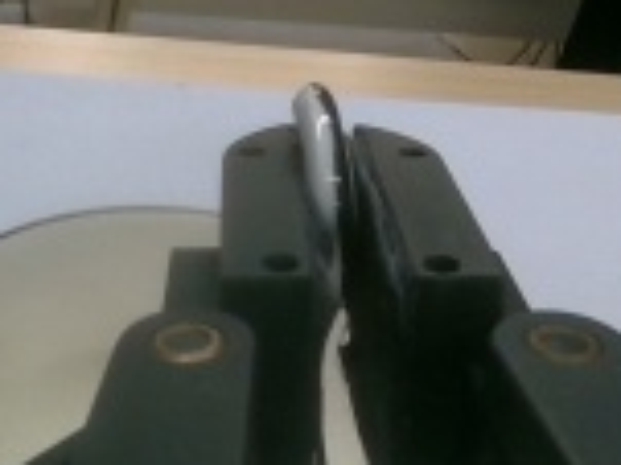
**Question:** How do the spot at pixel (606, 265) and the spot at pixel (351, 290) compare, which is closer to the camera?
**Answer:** The spot at pixel (351, 290), I think.

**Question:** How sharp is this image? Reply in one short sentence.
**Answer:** The image is soft and blurry, with little fine detail.

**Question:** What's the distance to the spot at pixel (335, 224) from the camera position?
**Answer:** The spot at pixel (335, 224) sits about 0.094 m away.

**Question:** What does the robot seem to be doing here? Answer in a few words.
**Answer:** Gripping a shiny metal object

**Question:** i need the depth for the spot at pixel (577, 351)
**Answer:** I'd say 0.074 m.

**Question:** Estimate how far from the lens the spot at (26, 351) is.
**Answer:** Roughly 0.174 m.

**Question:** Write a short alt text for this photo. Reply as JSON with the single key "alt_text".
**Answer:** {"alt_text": "Dark gripper jaws with a shiny, rounded metal object between them, above a pale tabletop with a round, off-white item on the left."}

